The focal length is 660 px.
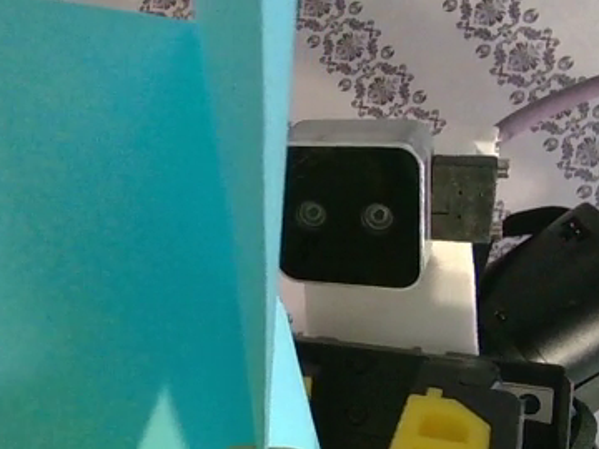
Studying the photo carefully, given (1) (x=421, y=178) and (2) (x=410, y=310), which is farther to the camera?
(2) (x=410, y=310)

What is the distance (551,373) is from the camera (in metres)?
0.183

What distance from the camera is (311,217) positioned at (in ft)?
0.611

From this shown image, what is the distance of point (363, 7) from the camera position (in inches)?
27.71

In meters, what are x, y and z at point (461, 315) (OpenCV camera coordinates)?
(0.048, 0.027, 0.197)

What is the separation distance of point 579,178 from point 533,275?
464mm

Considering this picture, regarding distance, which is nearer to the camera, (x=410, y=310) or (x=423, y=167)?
(x=423, y=167)

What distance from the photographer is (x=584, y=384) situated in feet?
0.823

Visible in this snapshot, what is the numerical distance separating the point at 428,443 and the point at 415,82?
59.8cm

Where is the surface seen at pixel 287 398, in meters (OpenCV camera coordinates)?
(-0.003, 0.040, 0.151)

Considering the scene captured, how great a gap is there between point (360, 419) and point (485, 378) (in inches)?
1.49

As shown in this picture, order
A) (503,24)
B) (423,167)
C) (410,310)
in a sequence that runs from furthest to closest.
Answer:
(503,24) → (410,310) → (423,167)

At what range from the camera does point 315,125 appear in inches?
7.48

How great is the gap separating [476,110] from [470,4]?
10.7 centimetres

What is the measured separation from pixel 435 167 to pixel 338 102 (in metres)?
0.559

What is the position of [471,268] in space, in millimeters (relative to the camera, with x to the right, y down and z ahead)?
(49, 13, 188)

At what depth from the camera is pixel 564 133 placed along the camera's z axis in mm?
662

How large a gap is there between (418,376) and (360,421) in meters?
0.025

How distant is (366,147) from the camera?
0.173 meters

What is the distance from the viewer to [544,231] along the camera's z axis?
9.92 inches

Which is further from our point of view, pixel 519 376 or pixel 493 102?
pixel 493 102

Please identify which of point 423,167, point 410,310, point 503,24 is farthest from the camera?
point 503,24

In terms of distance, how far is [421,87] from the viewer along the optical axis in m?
0.699
